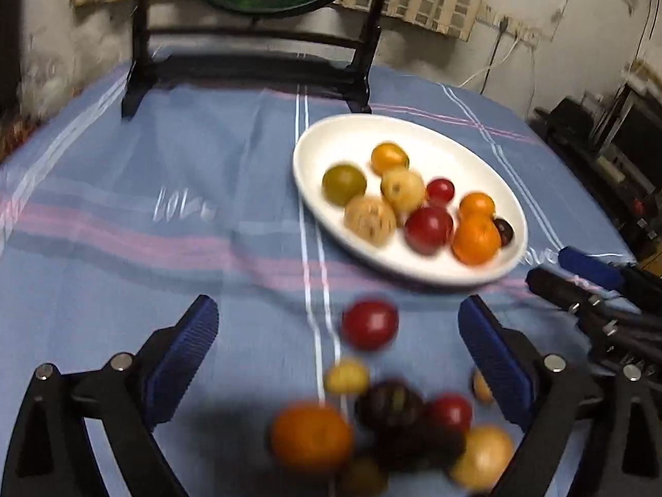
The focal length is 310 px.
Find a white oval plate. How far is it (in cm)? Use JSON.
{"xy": [444, 140], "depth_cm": 39.6}
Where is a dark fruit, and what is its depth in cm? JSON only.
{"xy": [390, 405], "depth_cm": 15.6}
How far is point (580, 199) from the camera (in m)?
0.43
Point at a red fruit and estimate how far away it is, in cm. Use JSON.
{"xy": [370, 324], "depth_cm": 18.2}
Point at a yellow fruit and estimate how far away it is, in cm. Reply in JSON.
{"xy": [482, 456], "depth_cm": 12.6}
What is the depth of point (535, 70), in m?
1.09
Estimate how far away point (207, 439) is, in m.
0.13
